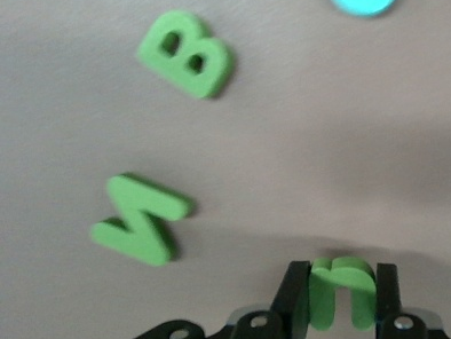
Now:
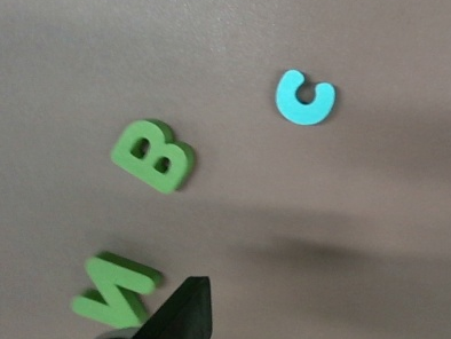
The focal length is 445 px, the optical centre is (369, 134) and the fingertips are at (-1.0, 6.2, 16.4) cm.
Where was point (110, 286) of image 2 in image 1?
[135, 211]
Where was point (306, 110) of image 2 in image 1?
out of view
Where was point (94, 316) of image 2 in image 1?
[117, 246]
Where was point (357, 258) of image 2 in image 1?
[426, 179]
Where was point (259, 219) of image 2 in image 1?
[306, 132]
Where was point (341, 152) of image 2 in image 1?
[408, 49]
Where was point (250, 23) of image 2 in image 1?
out of view
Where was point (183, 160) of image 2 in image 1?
[220, 60]
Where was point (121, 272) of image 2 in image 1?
[148, 195]
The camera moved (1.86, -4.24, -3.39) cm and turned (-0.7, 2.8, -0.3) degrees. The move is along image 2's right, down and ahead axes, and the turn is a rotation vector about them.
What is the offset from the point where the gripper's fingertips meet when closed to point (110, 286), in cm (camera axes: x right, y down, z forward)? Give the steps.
In image 1: (135, 211)
Lens distortion: small
Without the rotation = (135, 211) rotated by (0.7, -2.8, 0.3) degrees = (107, 206)
Parallax in y = 206 - 286 = -80 px
Pixels from centre = 206 - 134 = 72 px
Depth = (focal length * move down - pixels from centre * move ahead) / parallax = (445 * (-4.24) - 72 * (-3.39)) / (-80) = (-1886.8 - (-244.08)) / (-80) = -1642.72 / (-80) = 20.5 cm
Right of the camera = (x - centre x) * depth / focal length = (110 - 369) * 20.5 / 445 = -11.9 cm
Down from the camera = (y - centre y) * depth / focal length = (286 - 134) * 20.5 / 445 = 7.0 cm
Offset = (right, down, depth) - fingertips = (-11.9, 7.0, 20.5) - (-1.0, 6.2, 16.4) = (-10.9, 0.8, 4.1) cm
Between the fingers? no
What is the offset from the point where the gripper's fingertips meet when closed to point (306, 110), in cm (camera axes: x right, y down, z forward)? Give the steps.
In image 1: out of view, so can't triangulate
Depth ~ 19.3 cm
Right of the camera = (x - centre x) * depth / focal length = (306 - 369) * 19.3 / 445 = -2.7 cm
Down from the camera = (y - centre y) * depth / focal length = (110 - 134) * 19.3 / 445 = -1.0 cm
Offset = (right, down, depth) - fingertips = (-2.7, -1.0, 19.3) - (-1.0, 6.2, 16.4) = (-1.7, -7.2, 2.9) cm
Between the fingers? no
